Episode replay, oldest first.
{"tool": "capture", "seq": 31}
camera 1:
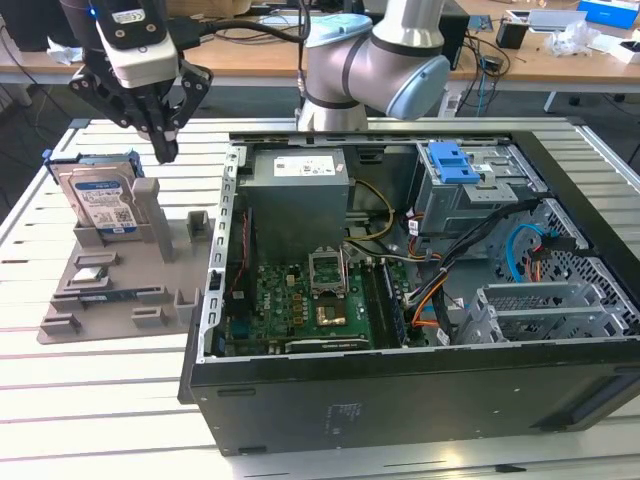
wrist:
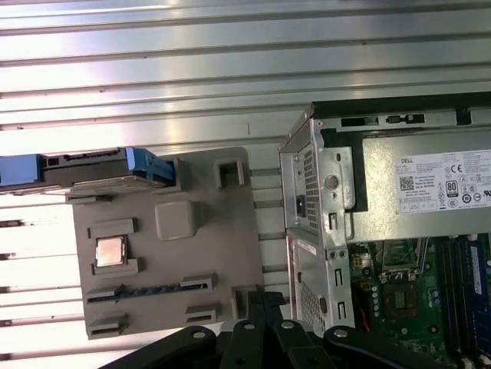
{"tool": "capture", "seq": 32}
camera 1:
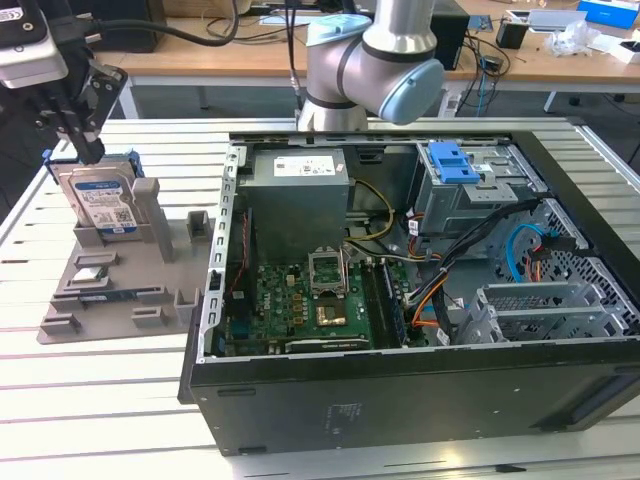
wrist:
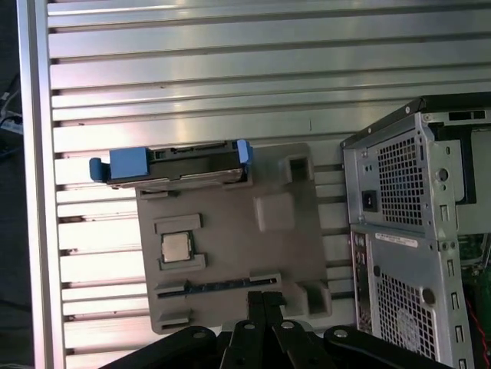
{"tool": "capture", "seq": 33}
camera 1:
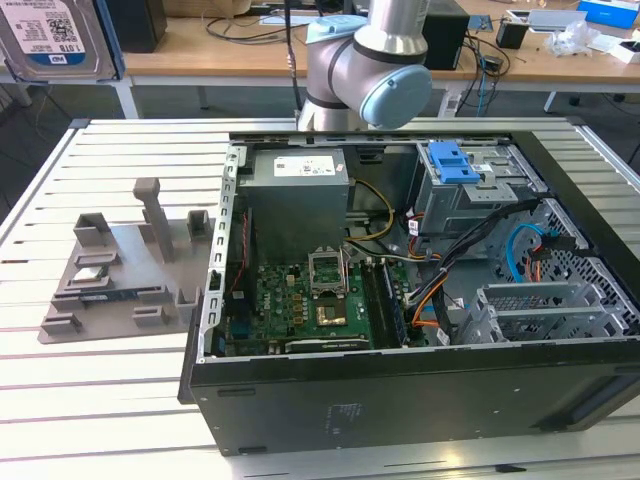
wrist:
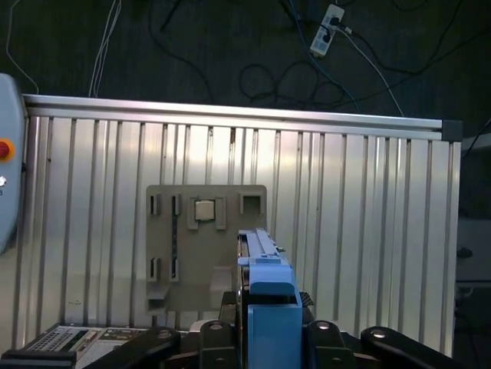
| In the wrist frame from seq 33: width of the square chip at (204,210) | 0.032 meters |
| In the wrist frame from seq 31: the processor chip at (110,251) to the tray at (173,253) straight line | 0.074 meters |
